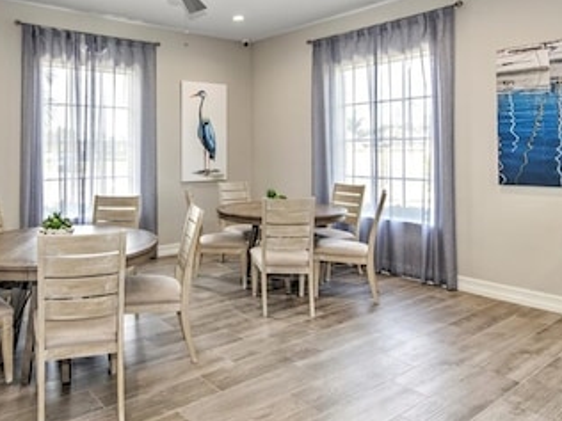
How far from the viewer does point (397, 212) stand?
531cm

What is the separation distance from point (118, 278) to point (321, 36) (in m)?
4.40

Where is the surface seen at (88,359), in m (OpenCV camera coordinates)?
(-1.27, 0.97, 2.96)

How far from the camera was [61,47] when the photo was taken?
4.38 meters

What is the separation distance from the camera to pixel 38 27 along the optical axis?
13.6 feet

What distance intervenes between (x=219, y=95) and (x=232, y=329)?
11.3 feet

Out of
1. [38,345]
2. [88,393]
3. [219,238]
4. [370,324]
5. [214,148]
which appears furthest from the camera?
[214,148]

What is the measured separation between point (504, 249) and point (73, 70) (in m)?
4.48

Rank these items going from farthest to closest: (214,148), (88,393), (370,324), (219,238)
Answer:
(214,148) → (219,238) → (370,324) → (88,393)

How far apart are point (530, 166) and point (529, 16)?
1.26 m

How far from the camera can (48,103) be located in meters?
4.38

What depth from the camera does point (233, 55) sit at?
20.3 feet

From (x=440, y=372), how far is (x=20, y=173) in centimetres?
388

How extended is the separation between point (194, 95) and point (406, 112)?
2474mm

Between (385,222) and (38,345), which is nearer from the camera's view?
(38,345)

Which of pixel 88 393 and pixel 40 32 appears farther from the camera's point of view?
pixel 40 32

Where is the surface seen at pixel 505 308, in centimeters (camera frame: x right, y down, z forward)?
(176, 75, 452)

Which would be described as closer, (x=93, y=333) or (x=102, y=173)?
(x=93, y=333)

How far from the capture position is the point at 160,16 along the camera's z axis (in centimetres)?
493

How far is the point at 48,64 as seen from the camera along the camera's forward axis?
4.32m

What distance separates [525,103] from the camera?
4.39 m

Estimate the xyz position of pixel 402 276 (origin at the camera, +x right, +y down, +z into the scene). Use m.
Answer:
(1.17, 0.63, 5.33)

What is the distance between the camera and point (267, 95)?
20.6ft
